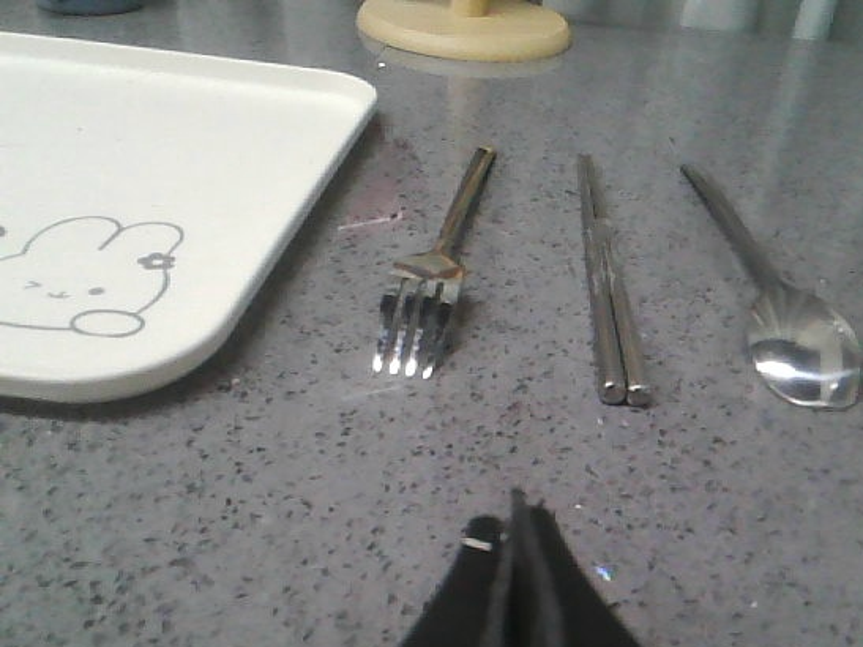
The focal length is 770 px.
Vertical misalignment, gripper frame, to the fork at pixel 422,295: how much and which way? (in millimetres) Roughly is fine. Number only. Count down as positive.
-8

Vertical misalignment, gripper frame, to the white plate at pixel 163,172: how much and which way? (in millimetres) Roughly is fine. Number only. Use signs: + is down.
-31

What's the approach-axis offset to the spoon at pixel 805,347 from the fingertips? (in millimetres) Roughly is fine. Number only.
135

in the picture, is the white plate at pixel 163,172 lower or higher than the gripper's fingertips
higher

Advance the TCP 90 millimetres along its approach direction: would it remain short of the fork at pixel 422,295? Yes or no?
yes

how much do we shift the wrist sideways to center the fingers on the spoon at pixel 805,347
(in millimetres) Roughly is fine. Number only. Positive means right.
92

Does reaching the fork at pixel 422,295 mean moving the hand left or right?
left

